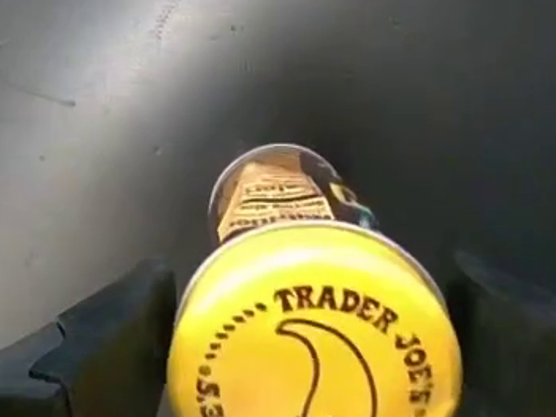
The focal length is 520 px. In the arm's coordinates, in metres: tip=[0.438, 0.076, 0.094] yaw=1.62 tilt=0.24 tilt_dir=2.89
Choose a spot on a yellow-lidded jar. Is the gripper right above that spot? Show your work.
Yellow-lidded jar: at (316, 370)
Spot straight below the gripper: (306, 283)
Error right in the picture: about -0.004 m
Error up in the picture: about -0.003 m
Picture right, in the arm's axes = (cos(yaw), sin(yaw)) = (cos(1.62), sin(1.62)) = (-0.049, 0.999)
Picture up, in the arm's axes = (-sin(yaw), cos(yaw)) = (-0.999, -0.049)
Move = error right * picture right + error up * picture up = -0.004 * (-0.049, 0.999) + (-0.003) * (-0.999, -0.049) = (0.003, -0.004) m
Target = tip + move = (0.438, 0.076) + (0.003, -0.004) = (0.441, 0.072) m
Distance to move = sqrt(0.003^2 + (-0.004)^2) = 0.005 m
Lined up (within 0.02 m)? 0.005 < 0.02, so yes
